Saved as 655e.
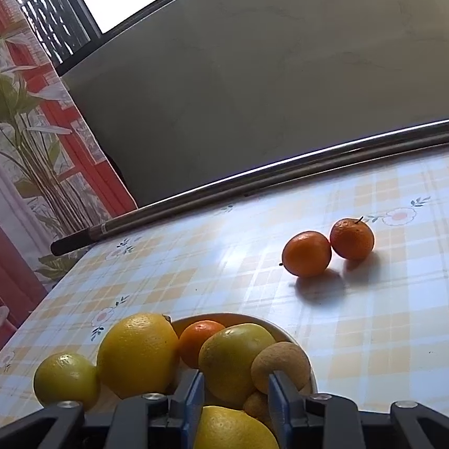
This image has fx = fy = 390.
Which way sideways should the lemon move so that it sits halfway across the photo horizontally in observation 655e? right
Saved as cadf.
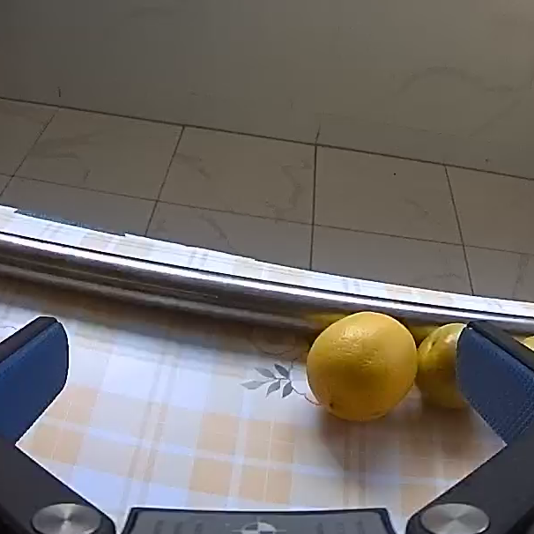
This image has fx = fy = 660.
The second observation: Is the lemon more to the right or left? right
